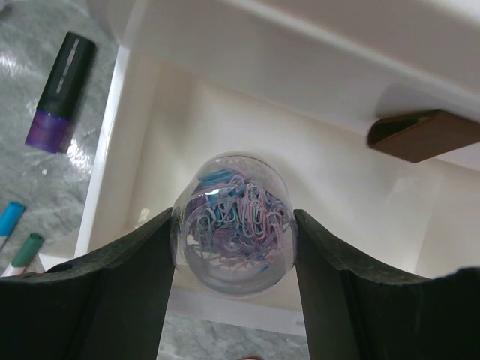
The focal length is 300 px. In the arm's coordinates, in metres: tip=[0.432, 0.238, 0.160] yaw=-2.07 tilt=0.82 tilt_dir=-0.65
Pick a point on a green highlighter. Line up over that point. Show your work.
Green highlighter: pixel (34, 241)
Where the gripper would land: (235, 215)
Offset right in the picture ≈ -0.169 m
Offset up in the picture ≈ -0.047 m
Picture right, in the arm's axes = (cos(yaw), sin(yaw)) = (cos(-2.07), sin(-2.07)) = (-0.479, -0.878)
Picture up, in the arm's axes = (-sin(yaw), cos(yaw)) = (0.878, -0.479)
Move = offset right × picture right + offset up × picture up = -0.169 × (-0.479, -0.878) + (-0.047) × (0.878, -0.479) = (0.040, 0.171) m
Goal = tip + move = (0.432, 0.238) + (0.040, 0.171) = (0.472, 0.409) m
Length of the move = √(0.040² + 0.171²) = 0.176 m
Already lined up (within 0.02 m)? 0.176 ≥ 0.02, so no
